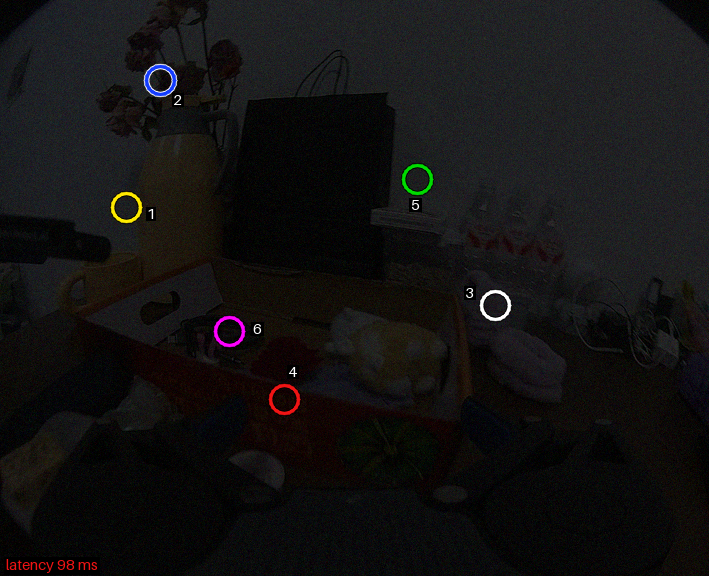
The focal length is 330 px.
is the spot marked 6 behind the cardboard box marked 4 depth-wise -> Yes
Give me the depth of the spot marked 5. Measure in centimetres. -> From the lens, the spot marked 5 is about 53.8 cm away.
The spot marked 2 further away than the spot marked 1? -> No
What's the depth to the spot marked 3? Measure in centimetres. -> Seen from the camera, the spot marked 3 lies at a depth of 37.1 cm.
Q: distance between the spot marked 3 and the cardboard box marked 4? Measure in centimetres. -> The real-world distance between the spot marked 3 and the cardboard box marked 4 is approximately 28.9 cm.
